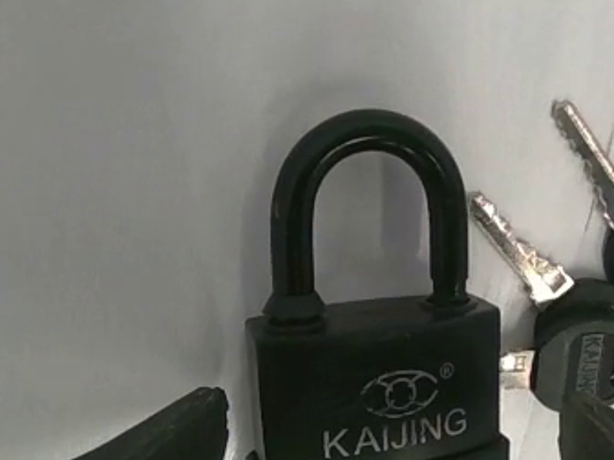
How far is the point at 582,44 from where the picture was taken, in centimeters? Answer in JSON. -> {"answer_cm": 16.0}
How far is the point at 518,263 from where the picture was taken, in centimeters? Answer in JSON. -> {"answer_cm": 16.5}
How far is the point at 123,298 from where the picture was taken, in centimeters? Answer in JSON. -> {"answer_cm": 14.7}
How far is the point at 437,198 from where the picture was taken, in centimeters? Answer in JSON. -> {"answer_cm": 14.3}
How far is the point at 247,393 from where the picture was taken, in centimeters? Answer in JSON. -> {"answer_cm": 15.7}
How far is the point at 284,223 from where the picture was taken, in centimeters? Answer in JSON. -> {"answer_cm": 13.8}
